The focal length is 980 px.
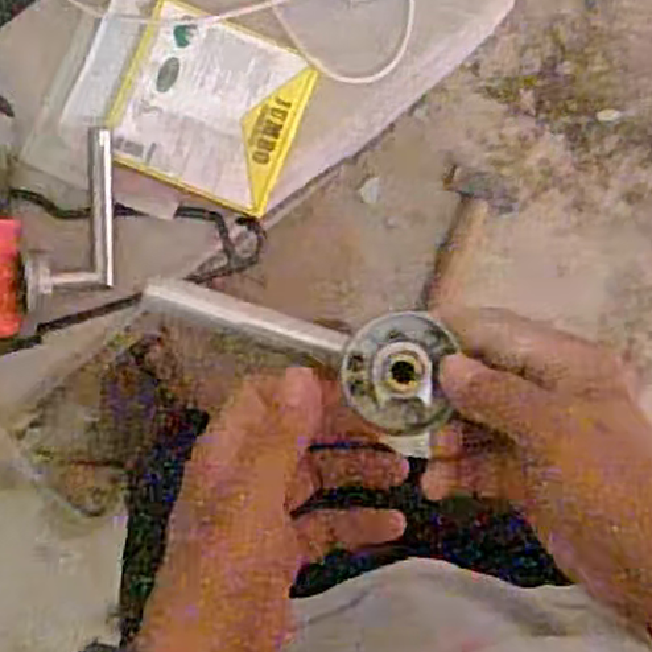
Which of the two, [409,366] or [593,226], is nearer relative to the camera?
[409,366]

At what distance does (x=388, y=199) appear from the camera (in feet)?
4.096

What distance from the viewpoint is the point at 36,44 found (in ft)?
2.432

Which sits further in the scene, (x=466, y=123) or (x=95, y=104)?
(x=466, y=123)

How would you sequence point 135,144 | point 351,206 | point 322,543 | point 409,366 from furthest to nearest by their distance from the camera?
point 351,206 → point 135,144 → point 322,543 → point 409,366

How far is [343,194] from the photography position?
1243 mm

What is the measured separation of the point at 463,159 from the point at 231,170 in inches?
22.46

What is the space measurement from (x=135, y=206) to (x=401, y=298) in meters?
0.570

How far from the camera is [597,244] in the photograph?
1.289 m

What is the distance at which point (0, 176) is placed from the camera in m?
0.738

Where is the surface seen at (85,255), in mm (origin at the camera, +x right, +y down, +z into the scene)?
(-181, -55, 745)

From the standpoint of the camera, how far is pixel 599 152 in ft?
4.187

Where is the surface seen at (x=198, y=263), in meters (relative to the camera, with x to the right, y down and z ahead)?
(-0.099, -0.050, 0.768)

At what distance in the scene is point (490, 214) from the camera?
126.8 centimetres

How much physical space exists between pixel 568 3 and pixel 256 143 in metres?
0.729

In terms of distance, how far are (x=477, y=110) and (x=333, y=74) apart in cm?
54.9

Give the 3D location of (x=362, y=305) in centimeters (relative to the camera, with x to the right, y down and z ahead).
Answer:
(4.7, -2.8, 125.9)

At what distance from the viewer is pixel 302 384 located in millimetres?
463

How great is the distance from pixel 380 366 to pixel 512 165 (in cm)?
91.2

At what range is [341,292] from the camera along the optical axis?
4.127 feet

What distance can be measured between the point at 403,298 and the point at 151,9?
0.610 m

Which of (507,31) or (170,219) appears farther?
(507,31)

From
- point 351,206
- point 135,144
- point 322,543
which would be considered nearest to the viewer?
point 322,543
